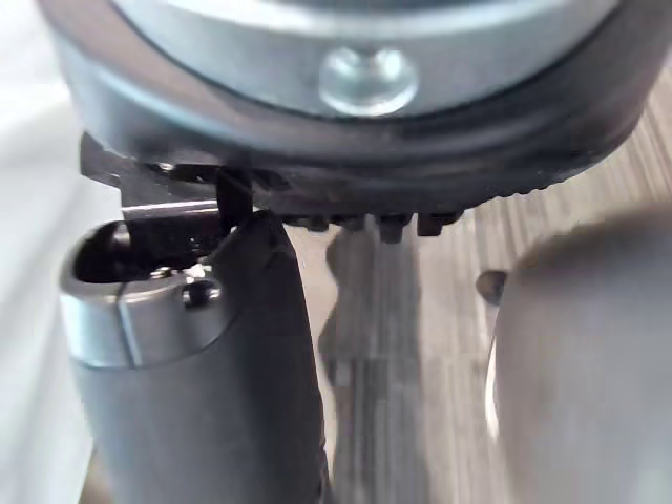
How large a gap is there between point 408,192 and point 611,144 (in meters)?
0.036

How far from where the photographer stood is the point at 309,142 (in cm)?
4.9

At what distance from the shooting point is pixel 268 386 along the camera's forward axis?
0.199 ft

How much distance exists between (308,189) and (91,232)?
4.2 centimetres

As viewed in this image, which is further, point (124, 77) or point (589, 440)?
point (589, 440)

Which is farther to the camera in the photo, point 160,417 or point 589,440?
point 589,440

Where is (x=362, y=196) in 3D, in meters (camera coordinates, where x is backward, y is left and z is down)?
(-0.066, -0.004, -0.013)

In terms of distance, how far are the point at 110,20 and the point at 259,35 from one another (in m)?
0.026

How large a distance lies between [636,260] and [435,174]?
15.2 centimetres

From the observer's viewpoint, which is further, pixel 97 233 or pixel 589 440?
pixel 589 440

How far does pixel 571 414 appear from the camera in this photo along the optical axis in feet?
0.416

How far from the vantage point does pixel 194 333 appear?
0.161 ft

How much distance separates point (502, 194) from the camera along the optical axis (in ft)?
0.210

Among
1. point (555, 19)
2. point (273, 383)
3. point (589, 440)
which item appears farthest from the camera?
point (589, 440)

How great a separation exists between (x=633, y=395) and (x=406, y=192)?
0.435 feet

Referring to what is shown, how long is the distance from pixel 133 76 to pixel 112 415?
53mm

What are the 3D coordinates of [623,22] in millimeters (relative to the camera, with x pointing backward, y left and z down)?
(-43, -40, -33)

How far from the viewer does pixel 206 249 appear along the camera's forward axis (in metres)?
0.062

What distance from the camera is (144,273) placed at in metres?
0.064

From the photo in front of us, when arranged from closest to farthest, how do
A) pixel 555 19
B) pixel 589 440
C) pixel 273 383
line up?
pixel 555 19 < pixel 273 383 < pixel 589 440

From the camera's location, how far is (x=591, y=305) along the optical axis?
0.138 metres

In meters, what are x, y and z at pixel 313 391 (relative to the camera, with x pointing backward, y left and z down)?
(-0.077, 0.007, 0.033)

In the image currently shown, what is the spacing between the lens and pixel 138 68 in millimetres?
44
